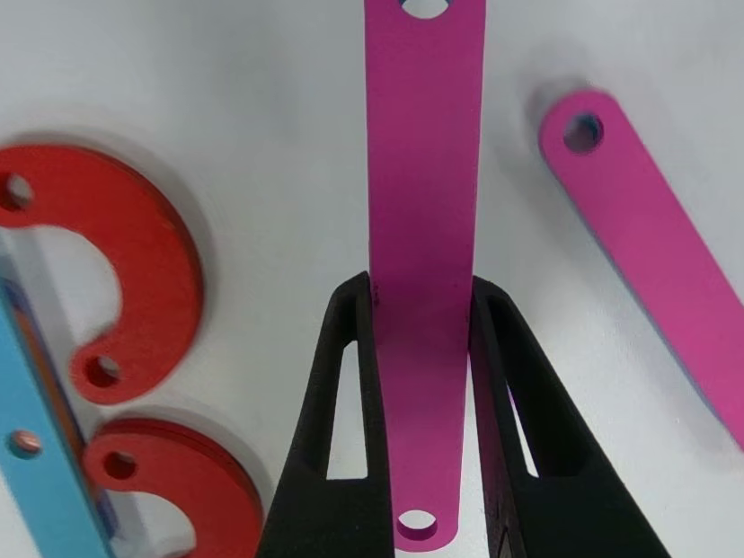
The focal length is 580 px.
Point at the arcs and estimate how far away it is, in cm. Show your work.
Location: (157, 266)
Endpoints: (41, 143), (168, 375)
Size in the image = √((168 − 41)² + (375 − 143)²) = 264 px
Physical size ≈ 6.4 cm
Depth = focal length × physical size / size in the image = 580 × 6.4 / 264 = 14.1 cm
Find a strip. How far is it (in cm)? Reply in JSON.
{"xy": [425, 181], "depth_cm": 10.6}
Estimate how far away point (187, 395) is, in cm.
16.6
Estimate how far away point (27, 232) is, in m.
0.150
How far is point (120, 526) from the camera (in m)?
0.182
